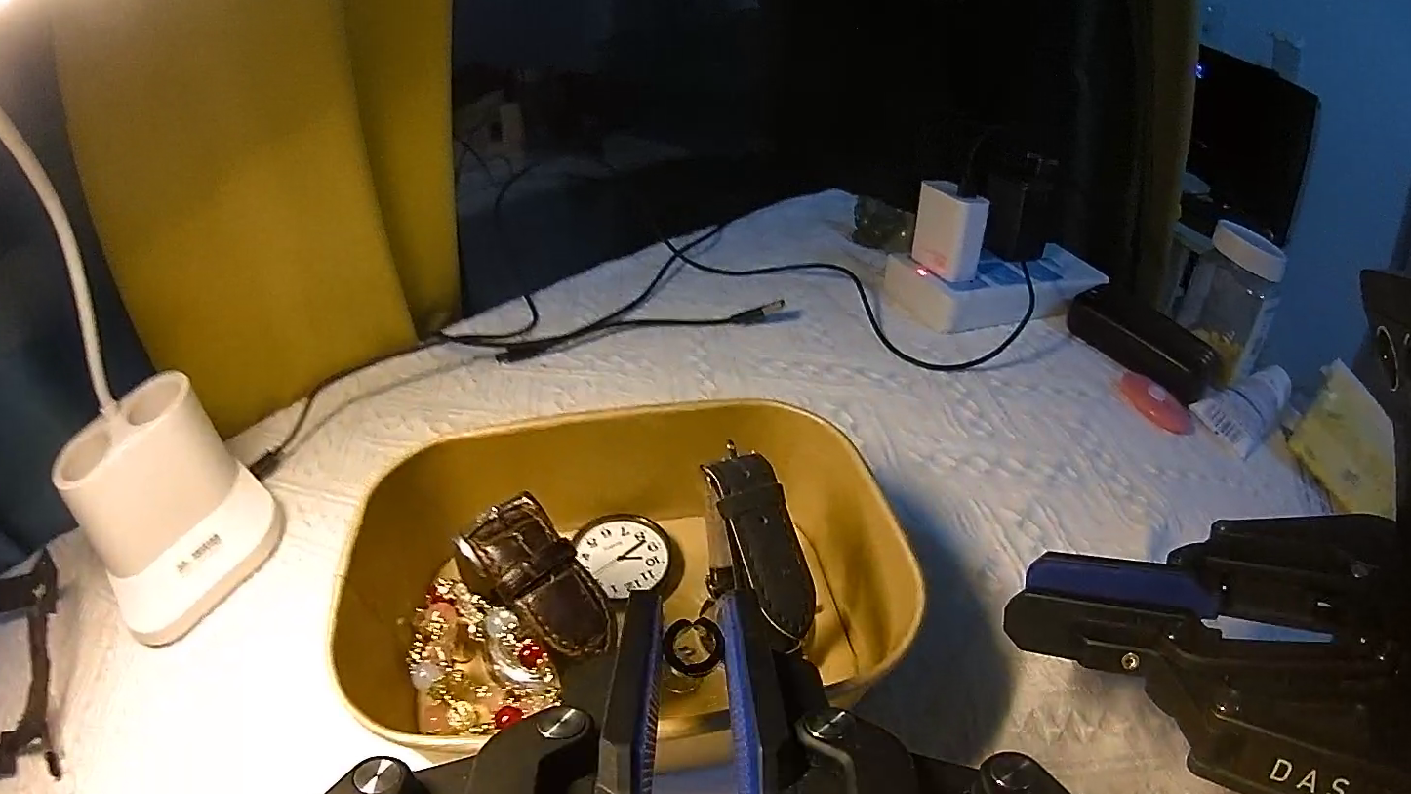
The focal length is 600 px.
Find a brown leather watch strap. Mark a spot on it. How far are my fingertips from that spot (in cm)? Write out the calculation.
Where the fingertips would meet: at (690, 606), depth ≈ 13.1 cm
Brown leather watch strap: at (532, 570), depth ≈ 14.2 cm
Forward = object depth - fingertip depth = 14.2 - 13.1 = 1.1 cm
Right of the fingertips ≈ -3.9 cm
Down from the fingertips ≈ -0.5 cm
Total distance = √(forward² + right² + down²) = √(1.1² + (-3.9)² + (-0.5)²) = 4.1 cm
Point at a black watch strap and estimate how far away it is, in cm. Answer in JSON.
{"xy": [761, 544], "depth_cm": 14.7}
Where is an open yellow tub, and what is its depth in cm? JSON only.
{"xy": [878, 528], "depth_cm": 17.4}
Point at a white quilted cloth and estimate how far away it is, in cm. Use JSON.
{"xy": [972, 435], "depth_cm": 28.2}
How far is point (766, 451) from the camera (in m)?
0.219
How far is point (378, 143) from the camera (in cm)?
26.4
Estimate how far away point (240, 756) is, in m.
0.150
